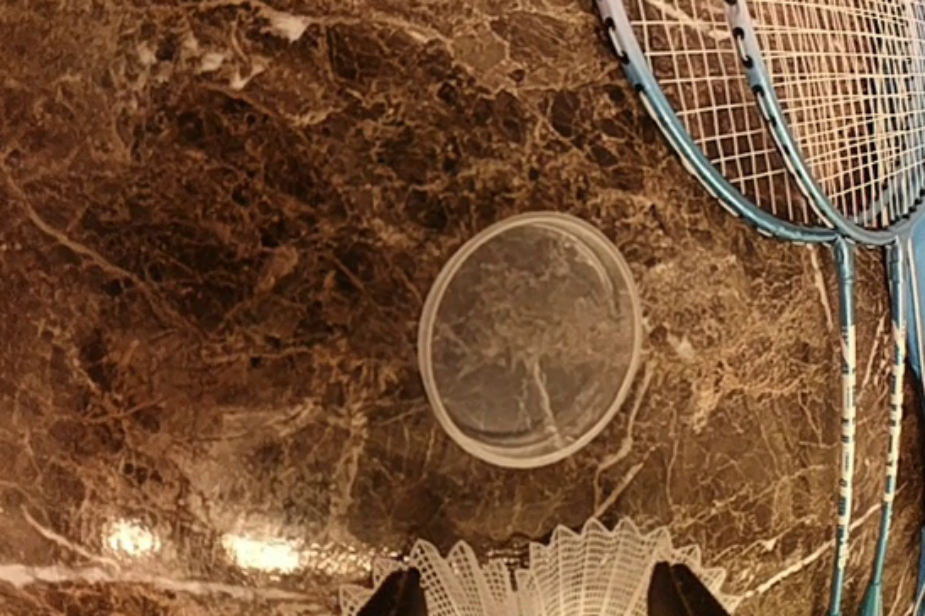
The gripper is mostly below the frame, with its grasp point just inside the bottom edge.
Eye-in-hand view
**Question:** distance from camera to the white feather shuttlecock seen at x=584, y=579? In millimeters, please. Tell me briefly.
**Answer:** Looks like 173 mm.

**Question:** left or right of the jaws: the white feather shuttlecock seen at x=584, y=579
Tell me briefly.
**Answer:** Right, no doubt.

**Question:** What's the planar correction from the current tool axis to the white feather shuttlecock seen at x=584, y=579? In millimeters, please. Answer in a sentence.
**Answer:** It's 16 mm to the right and 71 mm down in the gripper's frame.

